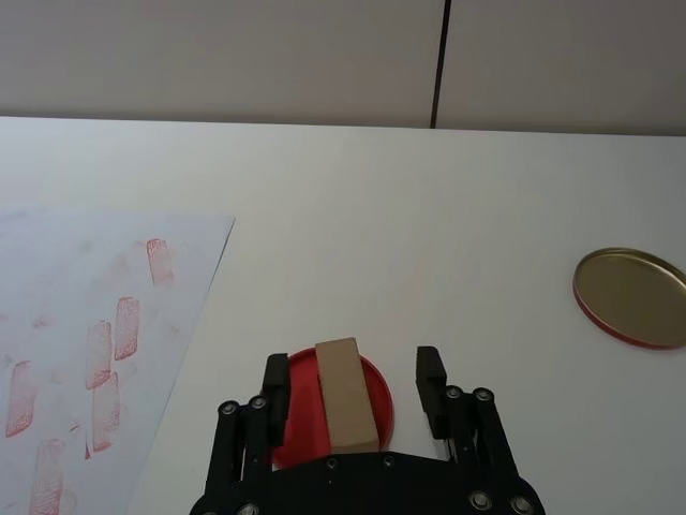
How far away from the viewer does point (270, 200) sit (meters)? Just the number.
0.308
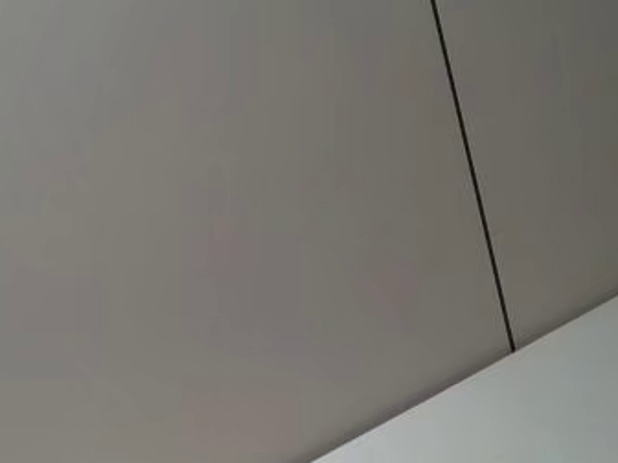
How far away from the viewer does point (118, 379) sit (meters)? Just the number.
0.463
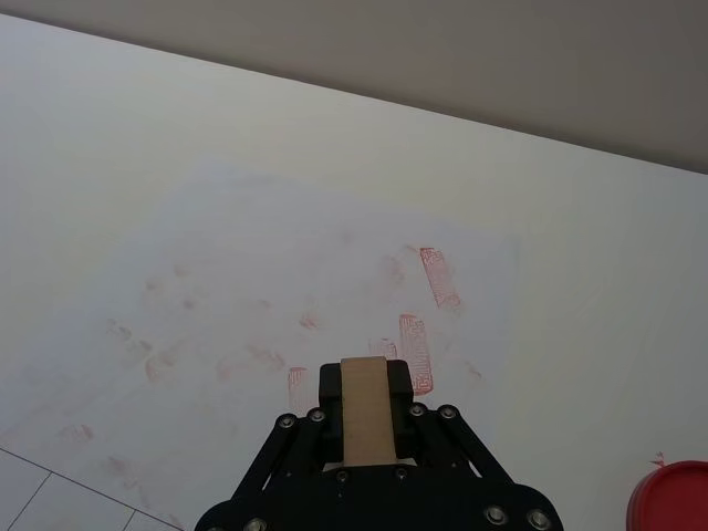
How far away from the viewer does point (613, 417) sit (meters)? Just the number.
0.178
